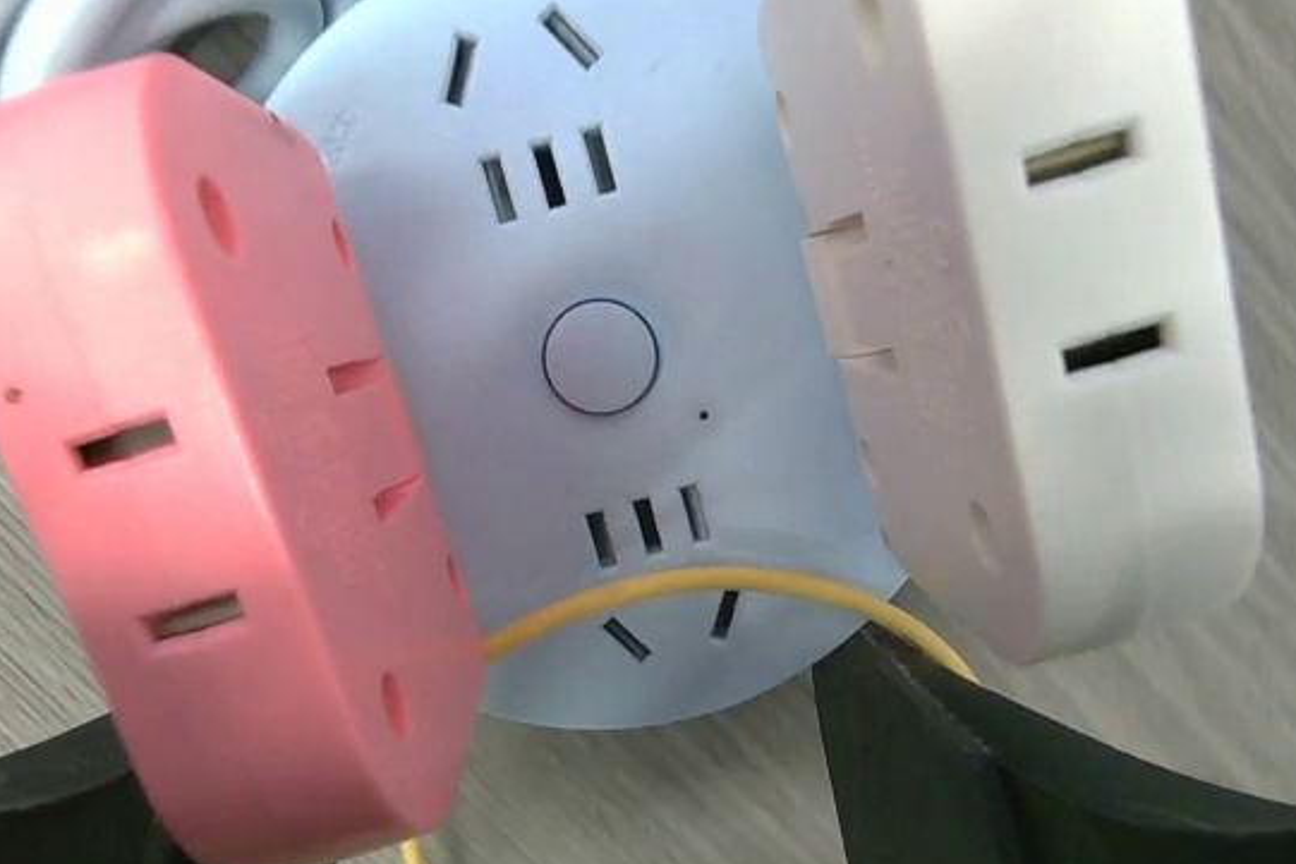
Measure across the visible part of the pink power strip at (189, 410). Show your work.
Actual span ≈ 5.8 cm
Edges: (73, 77), (344, 857)
Span in pixels = √((344 − 73)² + (857 − 77)²) = 826 px
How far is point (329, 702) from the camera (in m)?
0.066
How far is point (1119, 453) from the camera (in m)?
0.063
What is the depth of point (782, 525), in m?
0.121
